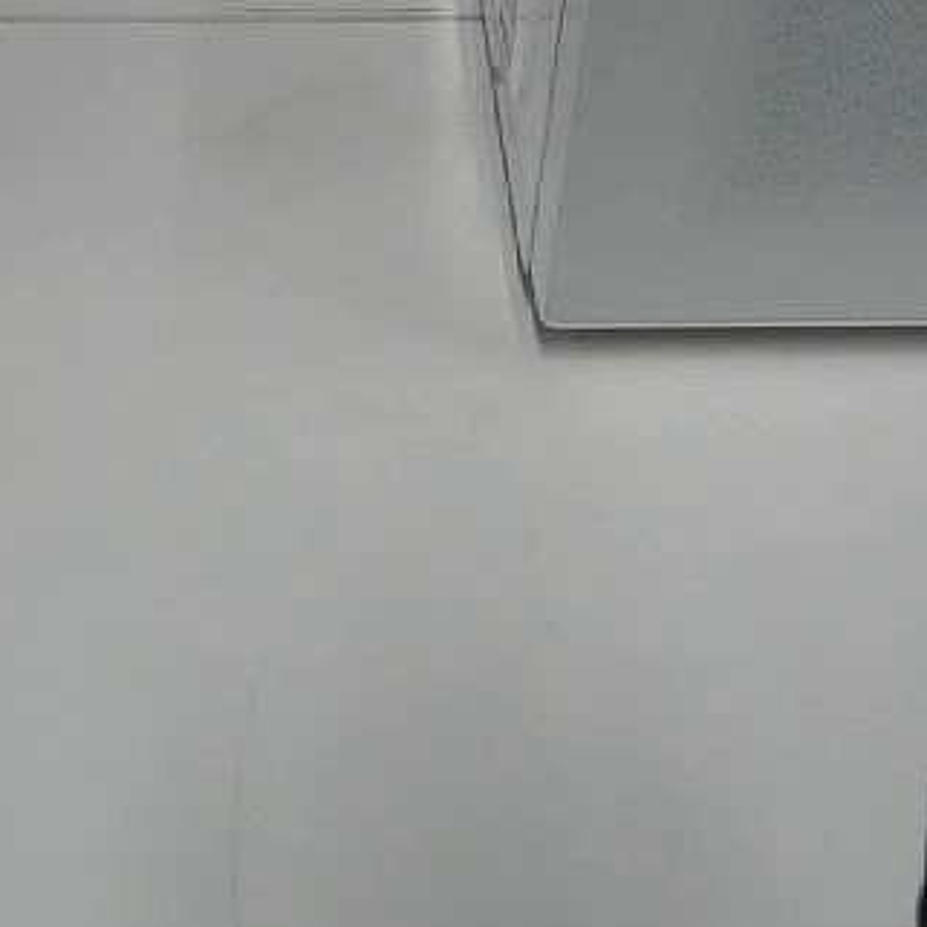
To line the gripper up with the microwave near x=810, y=90, it needs to move 15.8 centimetres to the right.
Along where the gripper points, the separation between its tips and the microwave near x=810, y=90 is 37.0 centimetres.
